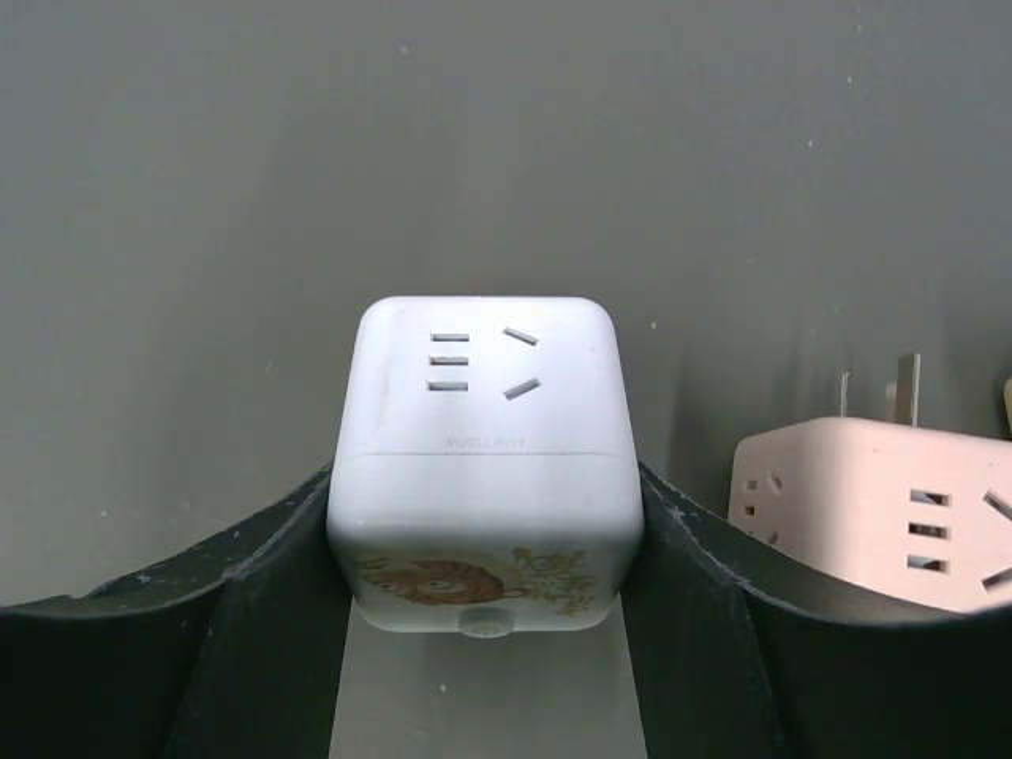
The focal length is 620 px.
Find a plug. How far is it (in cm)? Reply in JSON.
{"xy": [486, 506], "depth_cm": 10.5}
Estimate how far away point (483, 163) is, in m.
0.194
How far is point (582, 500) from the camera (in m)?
0.106
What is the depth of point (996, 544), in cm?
11.8
